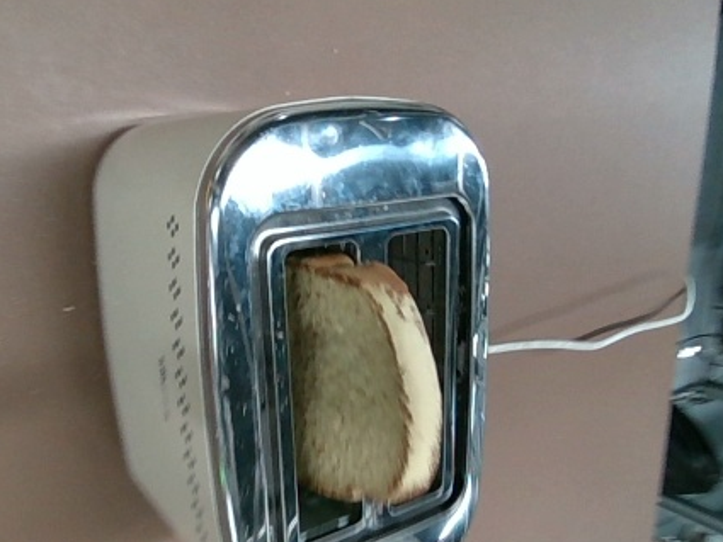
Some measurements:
Pick the nearer of the point at (550, 335) and the bread near (359, 376).
Answer:
The bread near (359, 376).
Pick the nearer of the point at (67, 206) and the point at (312, 454).
Answer:
The point at (312, 454).
Pick the nearer of the point at (74, 486) and the point at (552, 240).
Answer:
The point at (74, 486).
